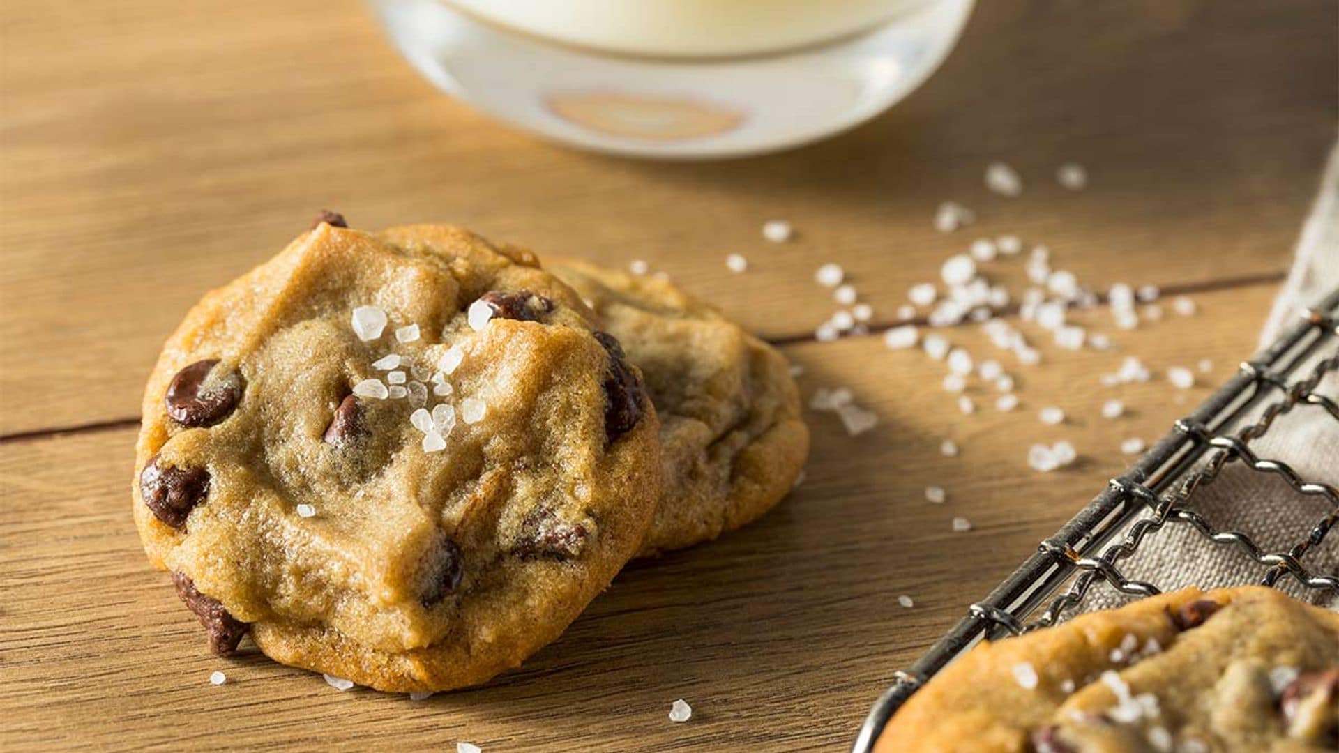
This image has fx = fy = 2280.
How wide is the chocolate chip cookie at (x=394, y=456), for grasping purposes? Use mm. 65 mm
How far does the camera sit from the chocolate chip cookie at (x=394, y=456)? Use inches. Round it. 11 in
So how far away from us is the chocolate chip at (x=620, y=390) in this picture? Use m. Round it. 0.29 m
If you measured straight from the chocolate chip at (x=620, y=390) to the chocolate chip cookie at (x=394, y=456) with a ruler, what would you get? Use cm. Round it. 3 cm
